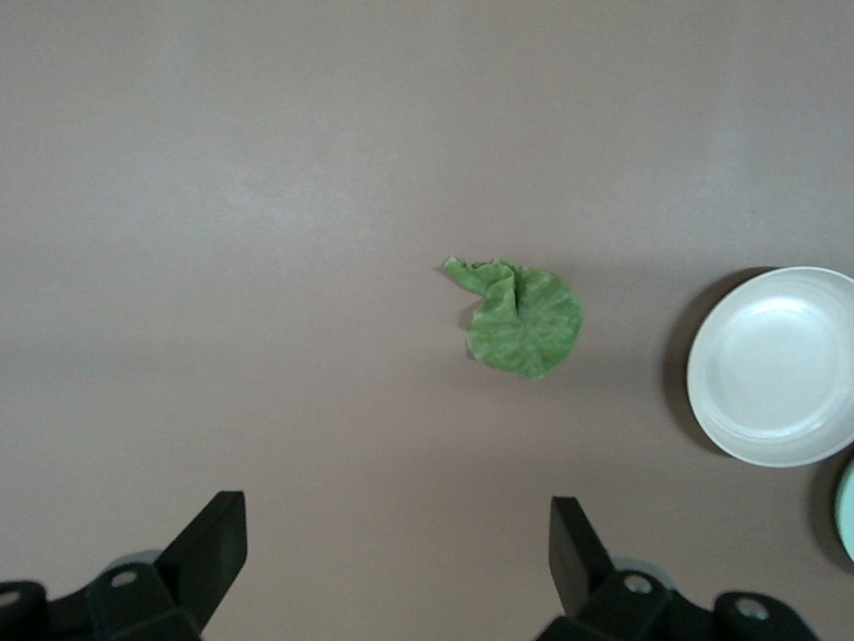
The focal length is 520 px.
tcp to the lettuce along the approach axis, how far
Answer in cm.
33.9cm
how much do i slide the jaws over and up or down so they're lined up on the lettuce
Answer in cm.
Right: 9.9cm / up: 4.0cm
